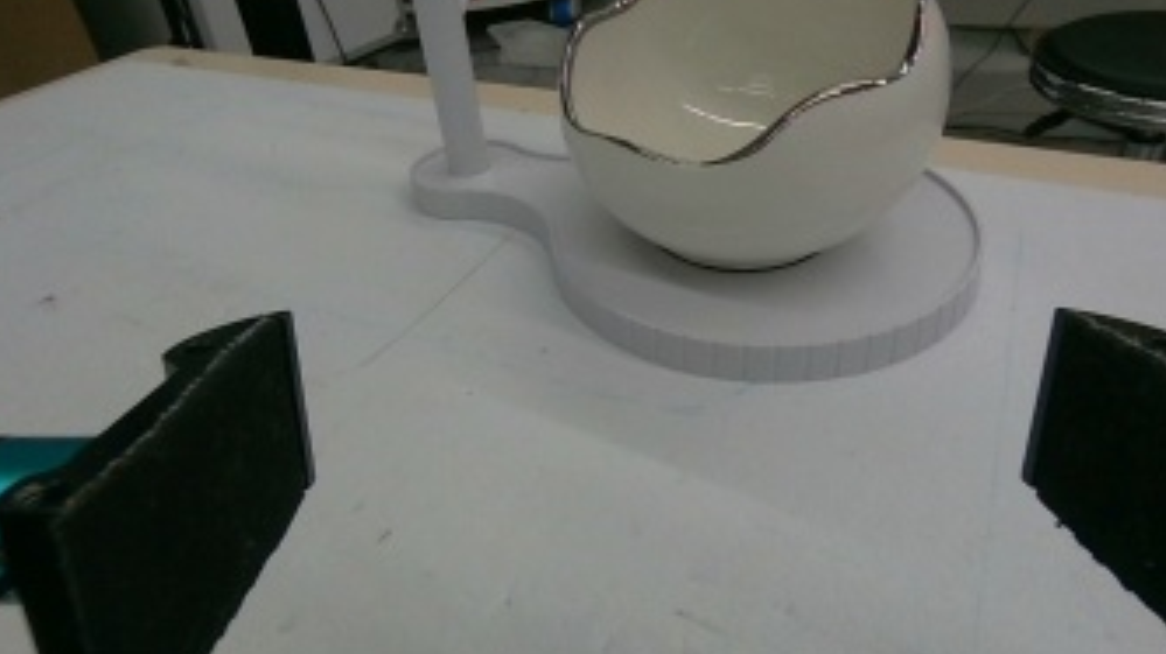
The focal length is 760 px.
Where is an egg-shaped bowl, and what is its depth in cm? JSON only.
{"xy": [754, 89], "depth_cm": 30.2}
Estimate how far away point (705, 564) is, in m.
0.196
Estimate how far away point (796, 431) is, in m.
0.230
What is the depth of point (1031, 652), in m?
0.169
